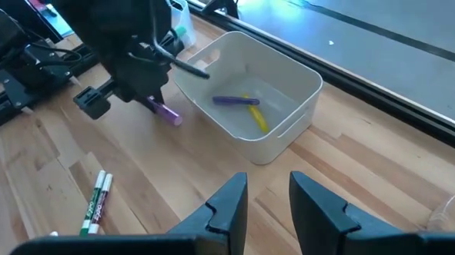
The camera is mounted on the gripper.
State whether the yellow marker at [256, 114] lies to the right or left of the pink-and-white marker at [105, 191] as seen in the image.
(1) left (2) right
2
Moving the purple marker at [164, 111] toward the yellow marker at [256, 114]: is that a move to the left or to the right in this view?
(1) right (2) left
1
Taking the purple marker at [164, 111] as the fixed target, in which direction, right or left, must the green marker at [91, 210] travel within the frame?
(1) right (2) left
1
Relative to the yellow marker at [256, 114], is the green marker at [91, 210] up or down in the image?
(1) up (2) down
2
